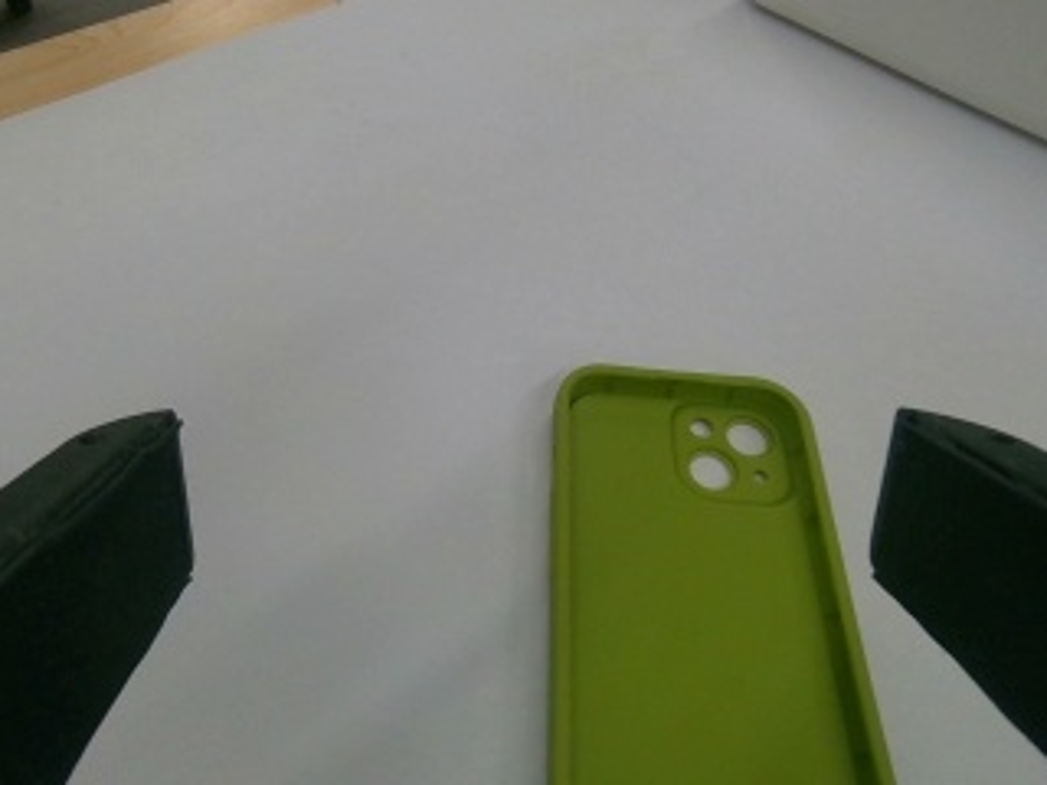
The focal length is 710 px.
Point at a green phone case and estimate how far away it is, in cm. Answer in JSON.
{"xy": [711, 695], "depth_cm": 17.4}
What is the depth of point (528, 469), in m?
0.21
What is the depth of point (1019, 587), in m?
0.07
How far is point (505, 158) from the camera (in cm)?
30.0
